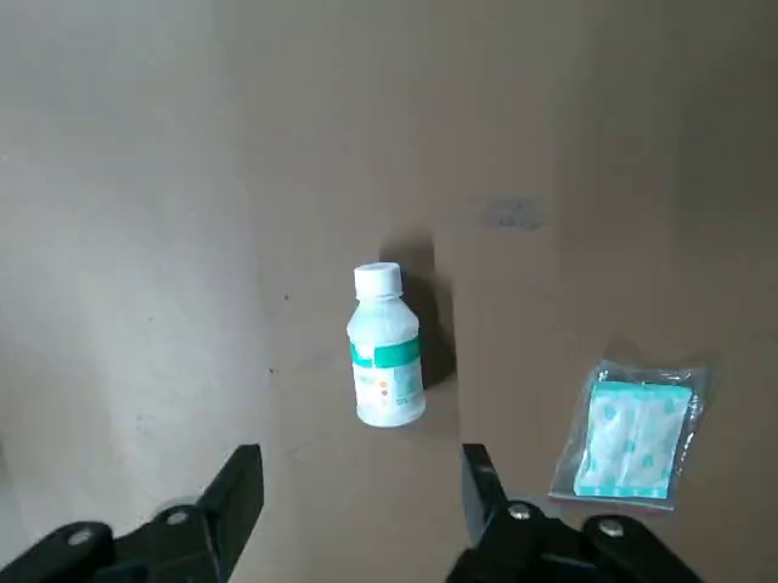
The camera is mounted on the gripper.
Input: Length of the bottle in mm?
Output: 103 mm
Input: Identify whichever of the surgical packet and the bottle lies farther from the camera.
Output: the surgical packet
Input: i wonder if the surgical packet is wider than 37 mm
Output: yes
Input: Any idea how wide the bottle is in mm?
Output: 41 mm
